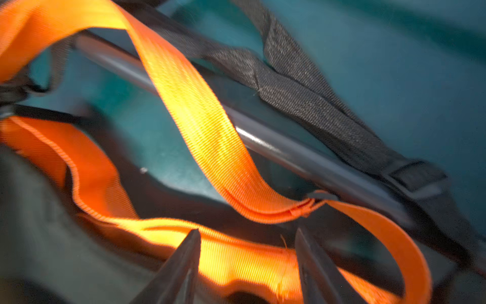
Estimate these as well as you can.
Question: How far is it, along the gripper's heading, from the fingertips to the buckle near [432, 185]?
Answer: 10 millimetres more.

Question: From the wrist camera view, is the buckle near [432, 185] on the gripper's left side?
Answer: No.

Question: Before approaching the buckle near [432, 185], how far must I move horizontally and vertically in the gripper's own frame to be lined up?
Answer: Shift 95 millimetres to the right and 31 millimetres up.

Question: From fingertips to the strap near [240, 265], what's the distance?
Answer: Roughly 26 millimetres.

